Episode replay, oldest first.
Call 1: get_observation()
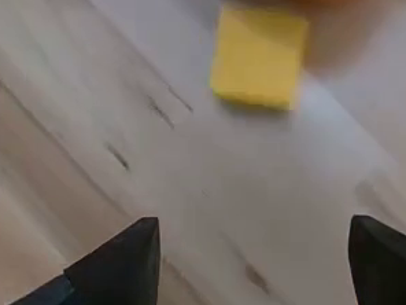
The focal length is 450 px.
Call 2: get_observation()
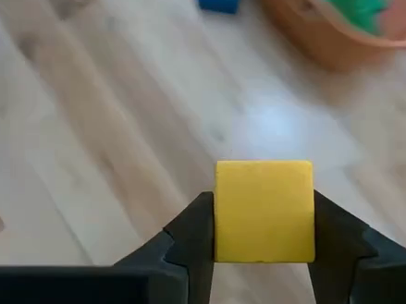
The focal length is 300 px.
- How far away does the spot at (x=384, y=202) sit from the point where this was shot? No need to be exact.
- The photo places the spot at (x=384, y=202) at a depth of 0.21 m.
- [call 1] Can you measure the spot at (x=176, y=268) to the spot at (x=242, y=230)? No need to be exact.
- The vector from the spot at (x=176, y=268) to the spot at (x=242, y=230) has a length of 0.03 m.
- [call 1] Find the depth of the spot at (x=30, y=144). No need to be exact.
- Relative to the camera, the spot at (x=30, y=144) sits at a depth of 0.20 m.
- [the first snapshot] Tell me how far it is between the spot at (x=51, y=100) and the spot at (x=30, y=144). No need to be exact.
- The estimated distance from the spot at (x=30, y=144) to the spot at (x=51, y=100) is 0.02 m.
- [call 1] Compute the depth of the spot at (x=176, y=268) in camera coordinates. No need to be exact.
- Looking through the camera, the spot at (x=176, y=268) is about 0.19 m away.
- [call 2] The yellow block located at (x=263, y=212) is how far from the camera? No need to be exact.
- The yellow block located at (x=263, y=212) has a depth from the camera of 0.09 m.
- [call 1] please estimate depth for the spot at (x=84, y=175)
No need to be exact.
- In camera coordinates, the spot at (x=84, y=175) has a depth of 0.19 m.
